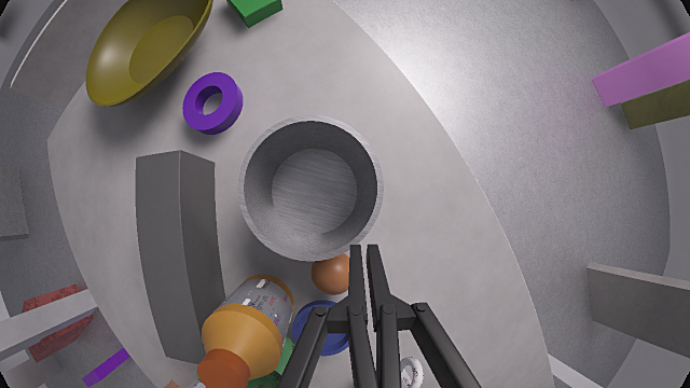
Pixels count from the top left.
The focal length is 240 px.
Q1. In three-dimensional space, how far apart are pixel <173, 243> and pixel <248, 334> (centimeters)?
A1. 9

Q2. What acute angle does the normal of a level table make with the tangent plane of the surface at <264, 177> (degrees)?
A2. 6

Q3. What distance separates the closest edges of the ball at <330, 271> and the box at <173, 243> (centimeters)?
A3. 9

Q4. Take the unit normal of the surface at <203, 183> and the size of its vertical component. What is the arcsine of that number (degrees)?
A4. 0

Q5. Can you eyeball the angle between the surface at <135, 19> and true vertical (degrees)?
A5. 46

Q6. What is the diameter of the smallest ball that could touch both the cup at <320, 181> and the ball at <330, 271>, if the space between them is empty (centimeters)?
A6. 1

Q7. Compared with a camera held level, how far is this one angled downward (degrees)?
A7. 85

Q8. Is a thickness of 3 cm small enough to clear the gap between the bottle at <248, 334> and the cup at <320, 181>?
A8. yes

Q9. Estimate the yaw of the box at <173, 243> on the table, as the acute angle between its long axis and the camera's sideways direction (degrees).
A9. 87

